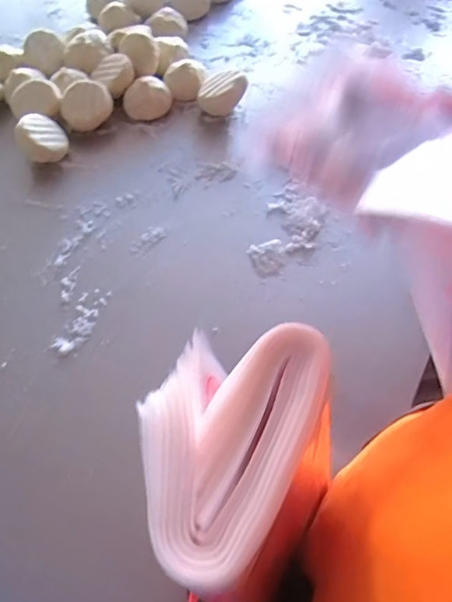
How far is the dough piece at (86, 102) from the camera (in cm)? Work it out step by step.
Endpoints: (60, 105), (113, 105)
True size ≈ 8.3 cm
Size in the image = 113 - 60 = 53 px
Focal length ≈ 500 px
Distance = focal length · true size / size in the image = 500 · 8.3 / 53 = 78.3 cm
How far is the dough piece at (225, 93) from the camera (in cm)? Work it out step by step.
Endpoints: (197, 92), (245, 92)
True size ≈ 7.3 cm
Size in the image = 245 - 197 = 48 px
Distance = focal length · true size / size in the image = 500 · 7.3 / 48 = 76.0 cm
